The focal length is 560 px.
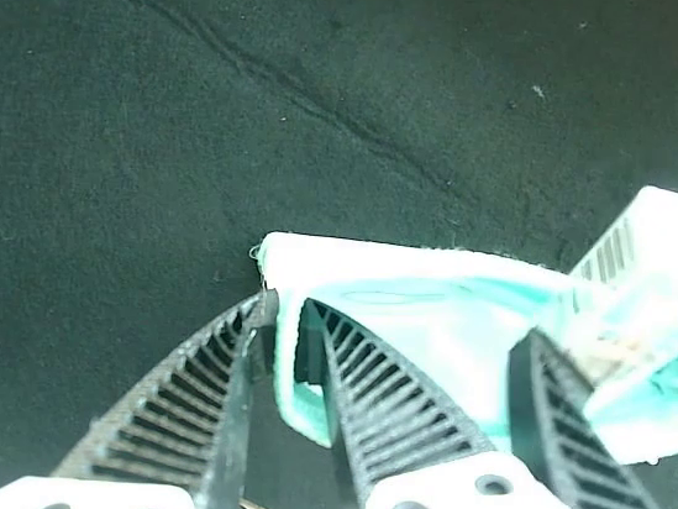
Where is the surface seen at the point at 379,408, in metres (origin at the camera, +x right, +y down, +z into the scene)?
(0.007, 0.027, 0.099)

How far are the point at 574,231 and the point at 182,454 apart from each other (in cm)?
20.5

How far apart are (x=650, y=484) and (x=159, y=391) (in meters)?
0.234

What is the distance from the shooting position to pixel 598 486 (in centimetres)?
8.7

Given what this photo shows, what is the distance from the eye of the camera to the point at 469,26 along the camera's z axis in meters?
0.257

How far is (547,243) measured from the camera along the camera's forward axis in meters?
0.244

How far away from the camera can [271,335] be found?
132mm

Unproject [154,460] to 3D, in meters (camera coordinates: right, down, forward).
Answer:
(-0.029, 0.032, 0.088)

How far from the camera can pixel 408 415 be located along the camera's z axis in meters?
0.097

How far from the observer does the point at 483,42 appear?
25.6 centimetres

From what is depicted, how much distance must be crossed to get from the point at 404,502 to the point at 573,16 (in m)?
0.253

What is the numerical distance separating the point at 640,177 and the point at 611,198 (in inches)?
0.64

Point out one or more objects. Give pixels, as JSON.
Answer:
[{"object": "teal pouch", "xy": [455, 324]}]

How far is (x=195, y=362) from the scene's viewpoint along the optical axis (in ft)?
0.367

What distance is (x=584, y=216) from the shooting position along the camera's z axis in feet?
0.802
